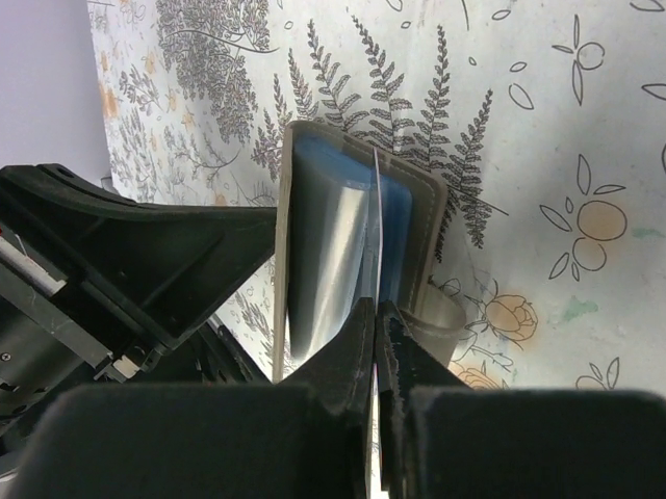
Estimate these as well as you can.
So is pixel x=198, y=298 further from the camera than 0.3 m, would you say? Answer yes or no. no
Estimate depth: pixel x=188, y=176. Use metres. about 0.345 m
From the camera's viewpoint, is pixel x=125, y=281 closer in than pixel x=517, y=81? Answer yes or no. no
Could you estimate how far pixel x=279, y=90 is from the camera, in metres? about 0.221 m
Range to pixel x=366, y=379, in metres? about 0.081 m
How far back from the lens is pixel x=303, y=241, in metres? about 0.180 m
